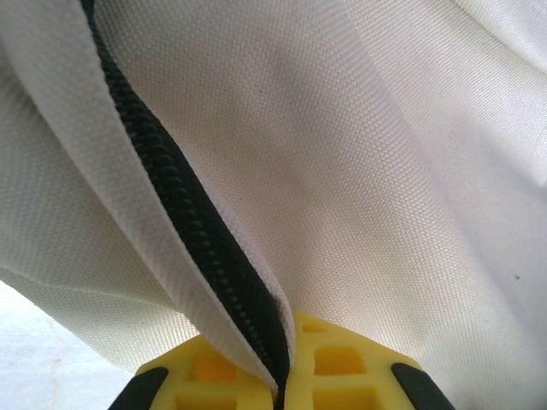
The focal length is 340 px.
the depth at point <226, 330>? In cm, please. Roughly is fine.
6
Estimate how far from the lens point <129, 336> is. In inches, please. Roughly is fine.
4
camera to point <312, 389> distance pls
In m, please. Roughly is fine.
0.06
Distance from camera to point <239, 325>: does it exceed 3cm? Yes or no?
Yes.
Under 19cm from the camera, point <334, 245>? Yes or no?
Yes.
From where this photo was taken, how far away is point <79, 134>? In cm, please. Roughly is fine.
6
